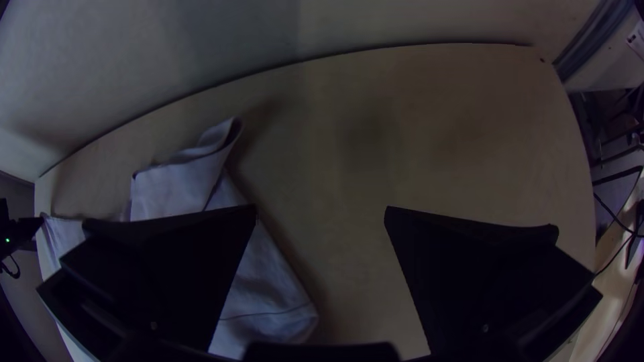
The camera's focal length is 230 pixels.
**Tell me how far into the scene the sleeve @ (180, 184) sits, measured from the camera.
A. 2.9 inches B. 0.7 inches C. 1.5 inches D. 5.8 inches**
D

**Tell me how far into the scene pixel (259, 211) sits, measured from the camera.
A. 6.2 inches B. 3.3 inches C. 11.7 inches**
A

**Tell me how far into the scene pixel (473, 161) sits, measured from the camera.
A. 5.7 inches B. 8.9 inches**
A

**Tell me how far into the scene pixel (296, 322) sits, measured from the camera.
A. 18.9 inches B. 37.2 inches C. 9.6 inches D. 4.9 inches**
D

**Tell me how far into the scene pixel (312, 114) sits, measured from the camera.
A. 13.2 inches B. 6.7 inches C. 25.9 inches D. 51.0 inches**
B

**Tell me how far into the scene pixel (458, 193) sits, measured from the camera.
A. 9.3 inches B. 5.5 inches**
B

